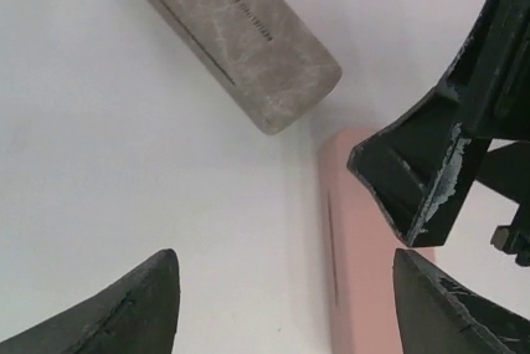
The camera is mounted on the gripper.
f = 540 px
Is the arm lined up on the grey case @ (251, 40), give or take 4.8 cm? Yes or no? no
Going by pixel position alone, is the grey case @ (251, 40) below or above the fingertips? In the image, the grey case @ (251, 40) is above the fingertips.
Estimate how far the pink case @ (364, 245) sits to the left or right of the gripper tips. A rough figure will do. Something like 5 cm right.
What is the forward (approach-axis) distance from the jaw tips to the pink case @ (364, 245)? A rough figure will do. 11 cm ahead.
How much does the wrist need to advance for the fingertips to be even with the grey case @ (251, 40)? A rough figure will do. Still 22 cm.
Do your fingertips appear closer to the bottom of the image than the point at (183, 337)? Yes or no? No.
